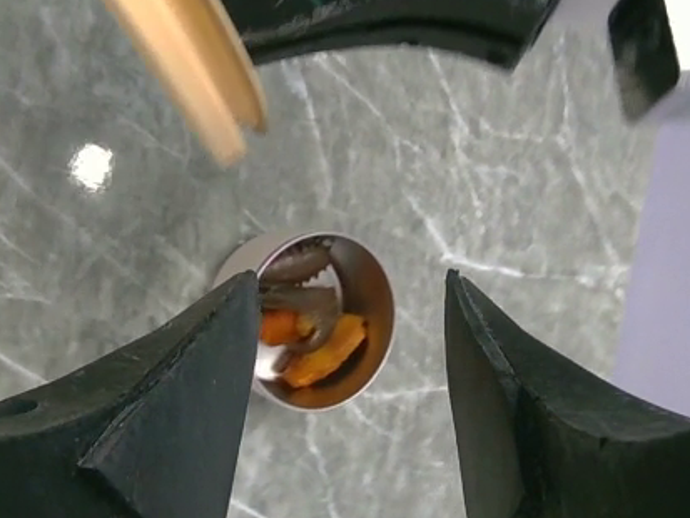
Does the lunch box at (x=319, y=321) lie farther from the camera than point (x=209, y=366)?

Yes

distance from camera to point (x=505, y=375) (cm)? Tell me briefly.

Point (x=505, y=375) sits about 8.9 centimeters away.

Estimate depth: point (x=34, y=186). Measure in cm. Tell me briefly.

It's 38.6 centimeters away.

Camera-to-point (x=555, y=380) range (cm)? Tell me briefly.

Estimated at 8.8 centimeters.

Where along the depth axis is point (x=575, y=161), counting from the camera (cm)? Tell me briefly.

It's 64.8 centimeters away.

What distance is point (x=114, y=333) from the camera at (cm)? Tell me briefly.

Estimated at 41.7 centimeters.

